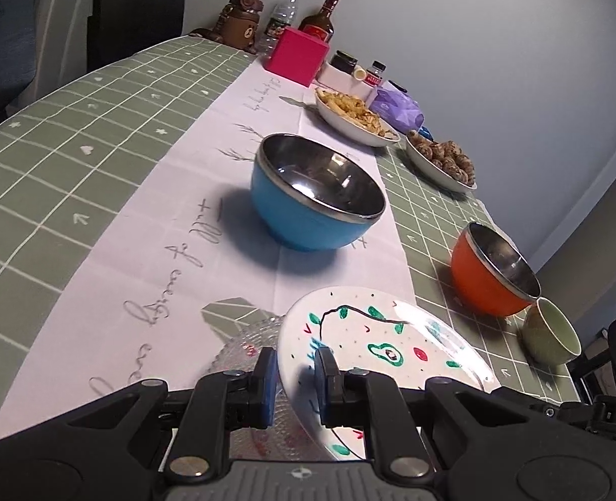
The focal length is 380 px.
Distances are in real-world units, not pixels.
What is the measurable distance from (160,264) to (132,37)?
24.54 inches

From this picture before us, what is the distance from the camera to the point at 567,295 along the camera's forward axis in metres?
2.258

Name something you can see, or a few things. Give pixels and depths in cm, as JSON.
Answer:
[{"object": "white runner", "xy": [178, 213], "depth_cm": 31.9}]

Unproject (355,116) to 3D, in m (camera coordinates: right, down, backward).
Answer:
(0.093, -0.262, -0.694)

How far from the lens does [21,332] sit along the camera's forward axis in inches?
6.74

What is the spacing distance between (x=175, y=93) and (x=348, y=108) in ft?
1.102

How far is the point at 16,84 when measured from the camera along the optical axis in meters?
0.372

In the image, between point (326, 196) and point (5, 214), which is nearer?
point (5, 214)

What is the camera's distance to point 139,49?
0.664m

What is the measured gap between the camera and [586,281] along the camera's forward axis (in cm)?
213.4

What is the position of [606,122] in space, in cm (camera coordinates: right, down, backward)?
(123.9, -54.8, -111.8)

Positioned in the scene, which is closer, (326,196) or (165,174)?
(165,174)

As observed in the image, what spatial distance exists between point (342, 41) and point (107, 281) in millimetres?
1055

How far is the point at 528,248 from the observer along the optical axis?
151.4 centimetres

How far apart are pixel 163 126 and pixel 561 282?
9.514 ft

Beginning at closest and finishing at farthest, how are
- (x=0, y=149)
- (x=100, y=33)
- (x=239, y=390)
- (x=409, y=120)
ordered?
(x=239, y=390) → (x=0, y=149) → (x=100, y=33) → (x=409, y=120)

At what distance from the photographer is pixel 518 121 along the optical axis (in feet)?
3.801

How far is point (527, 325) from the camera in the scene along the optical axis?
424mm
